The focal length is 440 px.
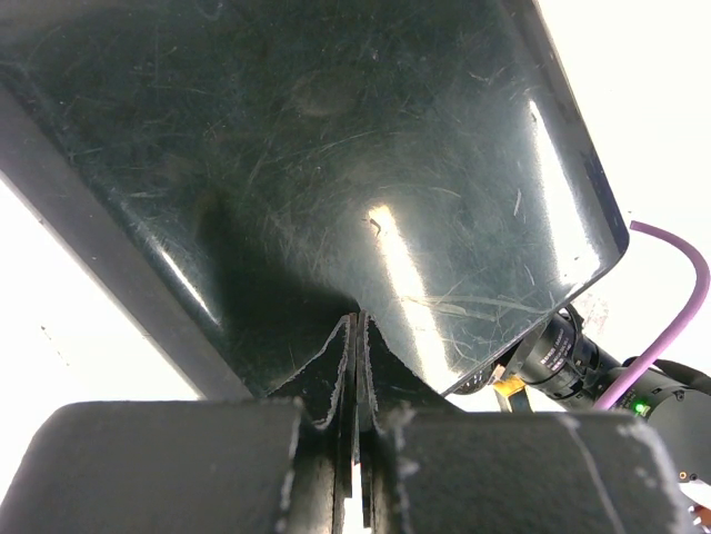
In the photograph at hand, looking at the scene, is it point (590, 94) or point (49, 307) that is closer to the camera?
point (49, 307)

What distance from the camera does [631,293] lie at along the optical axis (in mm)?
426

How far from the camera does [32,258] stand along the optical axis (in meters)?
0.281

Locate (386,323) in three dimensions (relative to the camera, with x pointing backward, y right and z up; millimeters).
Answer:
(-154, 9, -19)

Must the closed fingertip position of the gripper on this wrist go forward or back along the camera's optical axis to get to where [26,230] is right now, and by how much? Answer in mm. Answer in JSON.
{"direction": "forward", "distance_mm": 128}

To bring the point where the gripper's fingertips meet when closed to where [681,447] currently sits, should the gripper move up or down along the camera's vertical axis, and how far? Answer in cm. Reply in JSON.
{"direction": "down", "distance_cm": 8.6}

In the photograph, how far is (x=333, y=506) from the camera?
0.064 m

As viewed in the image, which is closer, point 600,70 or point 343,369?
point 343,369

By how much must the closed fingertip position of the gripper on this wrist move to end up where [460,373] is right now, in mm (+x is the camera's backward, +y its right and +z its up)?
(-17, 39, -21)

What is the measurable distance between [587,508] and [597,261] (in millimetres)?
162

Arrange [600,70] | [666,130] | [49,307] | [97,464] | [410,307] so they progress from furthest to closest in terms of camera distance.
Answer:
1. [666,130]
2. [600,70]
3. [49,307]
4. [410,307]
5. [97,464]

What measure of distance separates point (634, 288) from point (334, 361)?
425 mm

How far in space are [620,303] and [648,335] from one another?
5.7cm

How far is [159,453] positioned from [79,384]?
0.337 meters

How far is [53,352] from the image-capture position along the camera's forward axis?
0.296m

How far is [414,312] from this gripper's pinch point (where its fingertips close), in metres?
0.022

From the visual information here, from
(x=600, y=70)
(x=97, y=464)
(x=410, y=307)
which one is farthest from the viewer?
(x=600, y=70)

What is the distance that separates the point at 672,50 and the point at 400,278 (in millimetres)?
397

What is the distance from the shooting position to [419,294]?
0.511 feet

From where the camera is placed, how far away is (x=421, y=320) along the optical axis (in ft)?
0.519

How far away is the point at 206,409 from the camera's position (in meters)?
0.034

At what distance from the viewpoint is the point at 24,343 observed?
29.0 cm

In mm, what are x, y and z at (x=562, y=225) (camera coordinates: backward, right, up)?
(-163, 76, 16)

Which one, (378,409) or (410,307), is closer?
(378,409)

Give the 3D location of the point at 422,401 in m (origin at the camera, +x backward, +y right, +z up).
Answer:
(-0.082, 0.011, -0.025)

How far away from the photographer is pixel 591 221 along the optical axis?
0.166 metres
